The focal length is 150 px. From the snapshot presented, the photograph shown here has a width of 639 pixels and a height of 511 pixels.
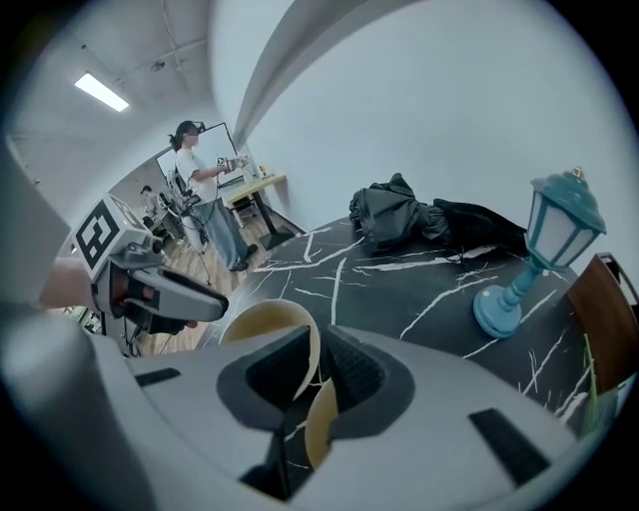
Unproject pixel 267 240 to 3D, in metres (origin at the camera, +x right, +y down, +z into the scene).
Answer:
(-0.661, -0.169, 1.859)

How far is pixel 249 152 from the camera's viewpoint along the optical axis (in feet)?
6.485

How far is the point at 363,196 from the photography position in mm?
292

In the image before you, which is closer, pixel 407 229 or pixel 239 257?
pixel 407 229

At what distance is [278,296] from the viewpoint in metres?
0.241

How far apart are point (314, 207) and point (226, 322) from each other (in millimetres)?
1081

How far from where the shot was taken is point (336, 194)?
0.847 metres

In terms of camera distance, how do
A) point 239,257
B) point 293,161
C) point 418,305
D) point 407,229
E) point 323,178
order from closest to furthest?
1. point 418,305
2. point 407,229
3. point 323,178
4. point 293,161
5. point 239,257

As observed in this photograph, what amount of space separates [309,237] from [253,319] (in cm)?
23.4

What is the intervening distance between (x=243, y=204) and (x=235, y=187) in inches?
23.88

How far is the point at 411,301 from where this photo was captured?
0.180m

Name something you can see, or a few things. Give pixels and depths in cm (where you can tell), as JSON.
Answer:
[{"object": "blue lantern lamp", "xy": [544, 250]}, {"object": "person", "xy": [199, 169]}, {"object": "crumpled black cloth", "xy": [409, 220], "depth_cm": 24.0}]

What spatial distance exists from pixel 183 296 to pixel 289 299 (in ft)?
0.488

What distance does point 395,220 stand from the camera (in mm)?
242

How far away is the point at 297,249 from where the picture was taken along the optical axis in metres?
0.334

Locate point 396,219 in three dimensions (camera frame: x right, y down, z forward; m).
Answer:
(0.136, -0.060, 0.242)

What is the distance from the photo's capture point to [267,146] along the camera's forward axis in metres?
1.318

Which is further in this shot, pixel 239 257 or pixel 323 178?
pixel 239 257
